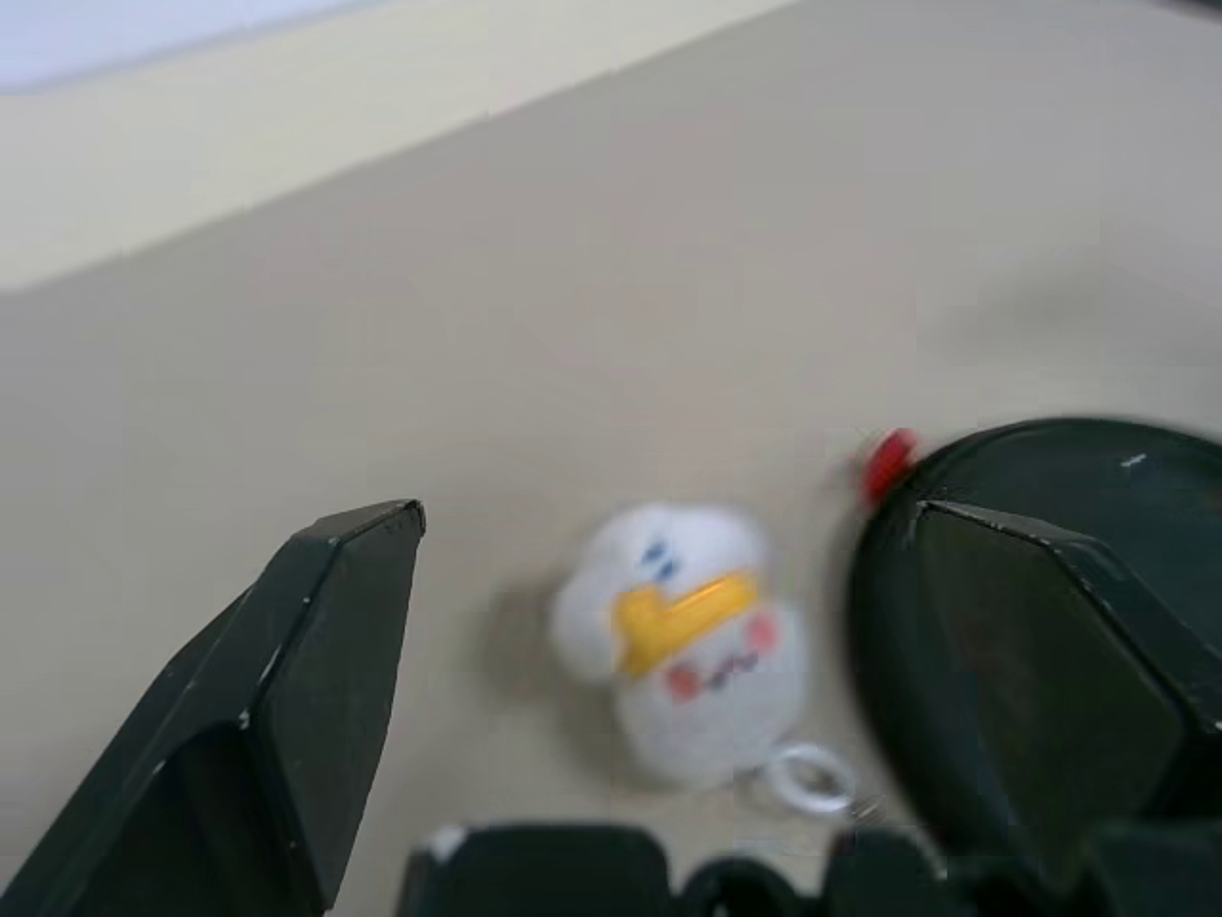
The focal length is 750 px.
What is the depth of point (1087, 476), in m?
0.247
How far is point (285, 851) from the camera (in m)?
0.064
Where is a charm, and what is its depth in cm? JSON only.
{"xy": [686, 642], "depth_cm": 18.6}
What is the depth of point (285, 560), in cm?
7.5
